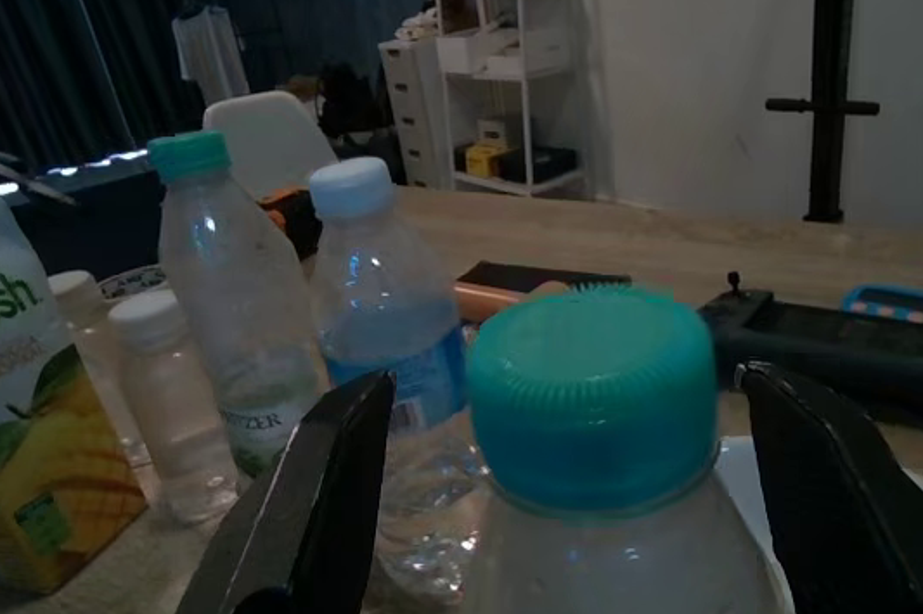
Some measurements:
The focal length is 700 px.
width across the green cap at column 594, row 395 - 0.034 m
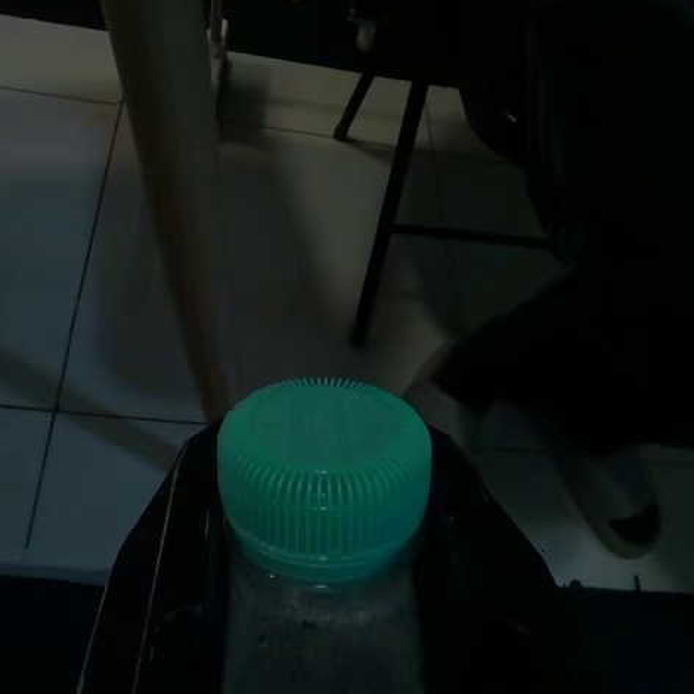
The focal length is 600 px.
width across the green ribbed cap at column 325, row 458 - 0.024 m
